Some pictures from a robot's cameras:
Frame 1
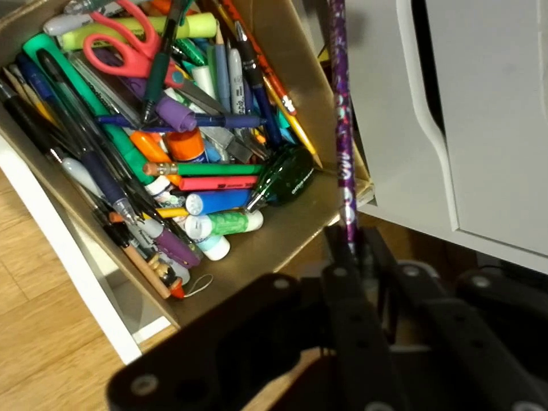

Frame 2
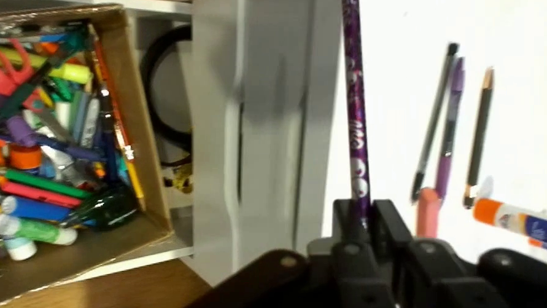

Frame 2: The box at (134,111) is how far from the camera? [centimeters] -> 45.7cm
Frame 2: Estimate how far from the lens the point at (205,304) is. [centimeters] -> 10.2cm
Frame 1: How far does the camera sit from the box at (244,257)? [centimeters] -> 36.7cm
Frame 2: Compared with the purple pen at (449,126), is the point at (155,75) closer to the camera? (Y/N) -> N
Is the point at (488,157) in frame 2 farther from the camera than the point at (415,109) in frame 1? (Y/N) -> Y
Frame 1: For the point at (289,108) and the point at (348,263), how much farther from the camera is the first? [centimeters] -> 23.5cm
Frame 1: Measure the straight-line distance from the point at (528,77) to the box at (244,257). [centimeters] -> 25.0cm
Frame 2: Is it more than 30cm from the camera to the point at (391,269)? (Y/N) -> N
